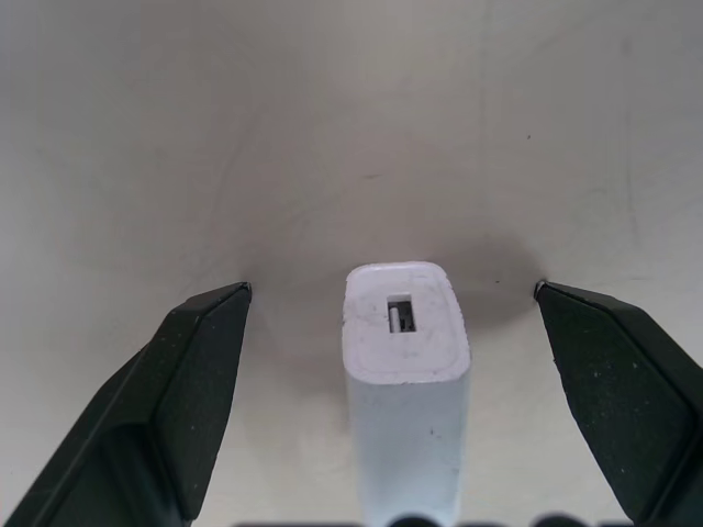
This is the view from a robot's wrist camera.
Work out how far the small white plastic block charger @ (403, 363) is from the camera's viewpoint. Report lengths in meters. I'd say 0.077 m.
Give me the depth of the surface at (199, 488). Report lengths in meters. Close to 0.073 m.
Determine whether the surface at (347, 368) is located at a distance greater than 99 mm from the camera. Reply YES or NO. NO
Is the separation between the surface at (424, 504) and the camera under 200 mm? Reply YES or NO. YES
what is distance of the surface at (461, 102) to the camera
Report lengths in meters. Approximately 0.082 m.
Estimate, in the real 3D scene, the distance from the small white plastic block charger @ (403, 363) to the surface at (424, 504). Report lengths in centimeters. That's roughly 3.8 cm.
